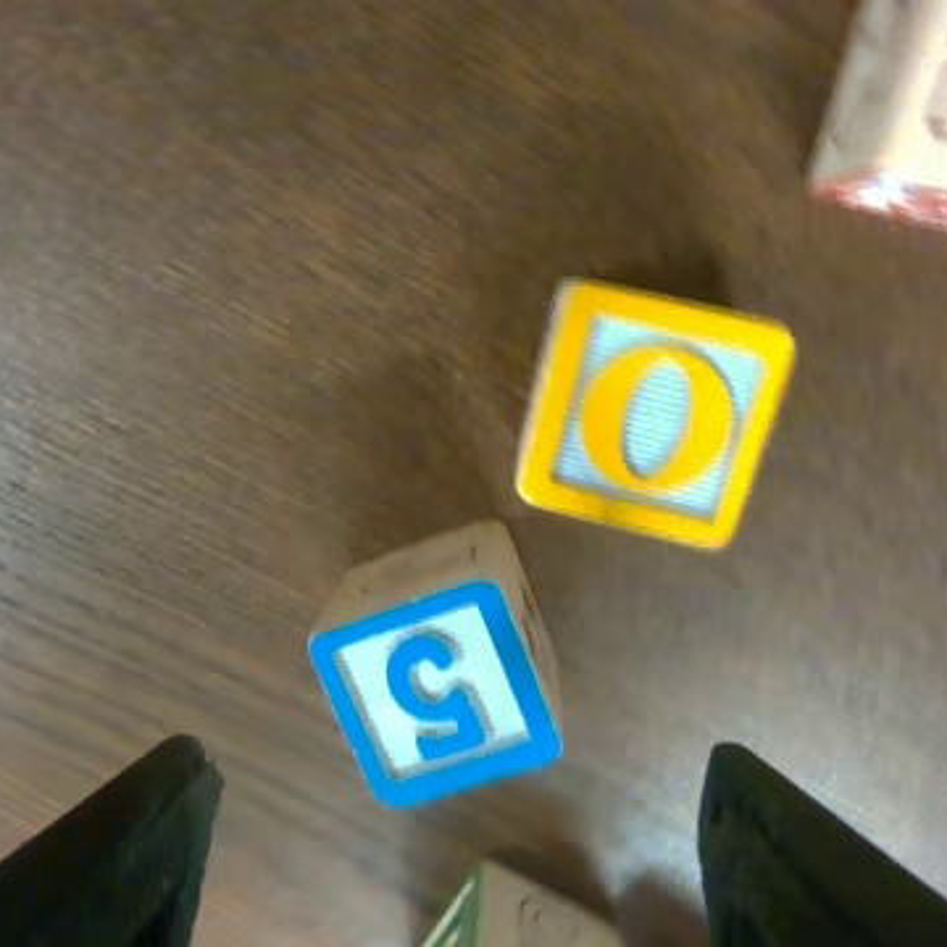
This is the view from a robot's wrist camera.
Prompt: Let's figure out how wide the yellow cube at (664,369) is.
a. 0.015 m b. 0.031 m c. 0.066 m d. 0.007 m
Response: b.

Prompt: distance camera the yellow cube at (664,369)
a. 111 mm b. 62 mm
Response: a.

